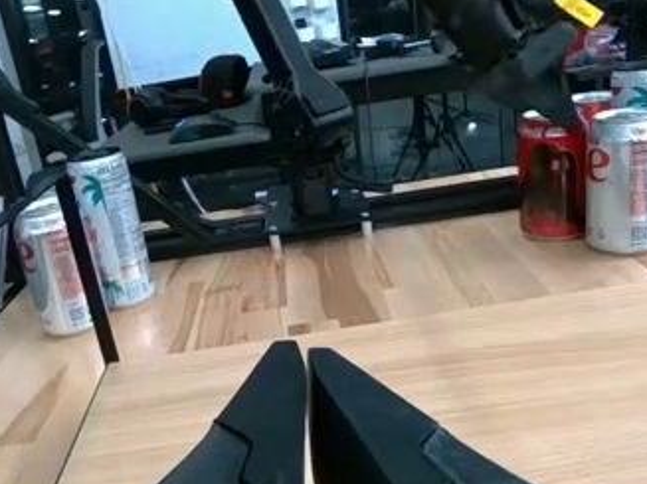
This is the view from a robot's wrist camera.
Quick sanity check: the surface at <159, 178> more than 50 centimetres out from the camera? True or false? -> True.
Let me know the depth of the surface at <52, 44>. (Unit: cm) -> 340.6
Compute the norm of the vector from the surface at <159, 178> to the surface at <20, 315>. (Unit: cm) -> 53.1
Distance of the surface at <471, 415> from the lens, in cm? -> 33.1
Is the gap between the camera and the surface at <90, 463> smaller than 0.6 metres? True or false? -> True.
